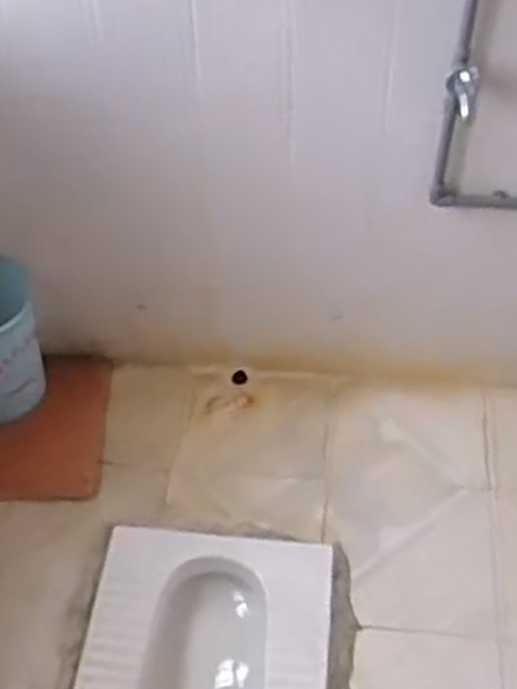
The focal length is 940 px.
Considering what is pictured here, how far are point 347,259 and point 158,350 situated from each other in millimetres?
478

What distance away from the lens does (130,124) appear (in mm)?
1674

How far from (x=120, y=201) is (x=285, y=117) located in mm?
378

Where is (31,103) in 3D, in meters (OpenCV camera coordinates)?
(-0.401, -0.424, 1.654)

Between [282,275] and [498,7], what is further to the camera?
[282,275]

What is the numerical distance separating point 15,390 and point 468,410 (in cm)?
89.5

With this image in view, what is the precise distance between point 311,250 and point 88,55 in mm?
538

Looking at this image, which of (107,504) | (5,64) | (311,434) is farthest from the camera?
(311,434)

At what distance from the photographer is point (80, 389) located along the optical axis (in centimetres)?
195.4

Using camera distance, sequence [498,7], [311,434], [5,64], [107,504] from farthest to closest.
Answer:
[311,434]
[107,504]
[5,64]
[498,7]

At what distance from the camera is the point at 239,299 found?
192.0 centimetres

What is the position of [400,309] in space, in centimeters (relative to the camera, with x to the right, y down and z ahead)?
(27.2, -6.5, 182.3)

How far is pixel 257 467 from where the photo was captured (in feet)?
6.01

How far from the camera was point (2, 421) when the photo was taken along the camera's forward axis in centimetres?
183.1

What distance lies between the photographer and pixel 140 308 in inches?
77.47

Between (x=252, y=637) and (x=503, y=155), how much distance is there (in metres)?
0.93

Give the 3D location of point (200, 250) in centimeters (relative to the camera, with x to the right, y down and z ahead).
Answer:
(-11.7, -18.5, 186.0)

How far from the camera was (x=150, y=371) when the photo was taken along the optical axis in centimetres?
201.3

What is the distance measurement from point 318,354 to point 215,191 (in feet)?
1.32

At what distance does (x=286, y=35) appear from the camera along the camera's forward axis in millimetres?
1498

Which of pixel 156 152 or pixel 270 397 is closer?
pixel 156 152

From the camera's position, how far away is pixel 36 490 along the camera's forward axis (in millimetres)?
1759

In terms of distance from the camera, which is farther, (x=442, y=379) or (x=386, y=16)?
(x=442, y=379)
